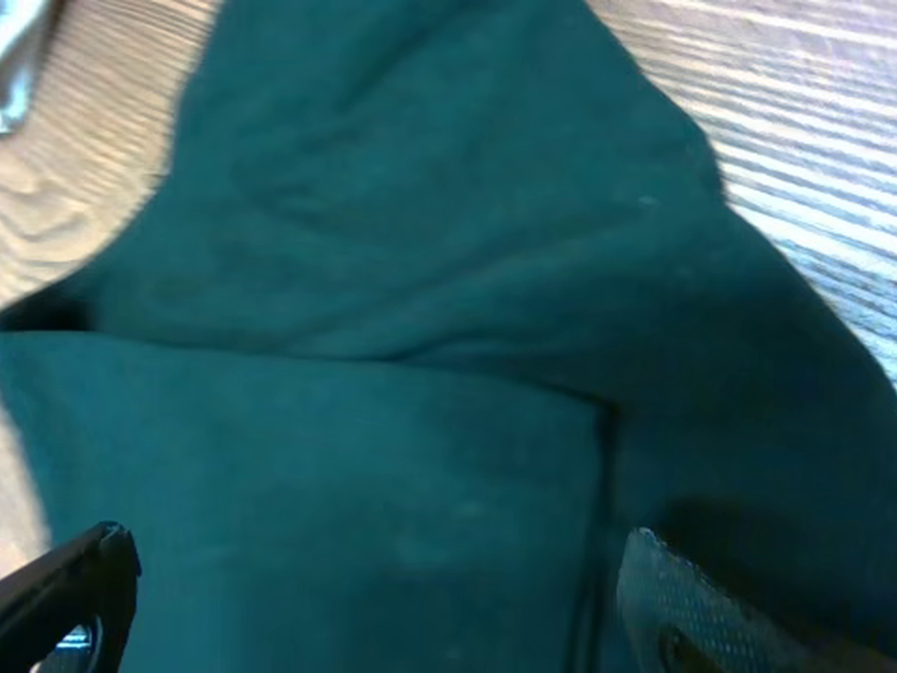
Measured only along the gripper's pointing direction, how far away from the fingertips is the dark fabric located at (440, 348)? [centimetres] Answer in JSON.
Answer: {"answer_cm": 7.0}
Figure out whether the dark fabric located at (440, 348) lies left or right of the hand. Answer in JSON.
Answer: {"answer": "right"}
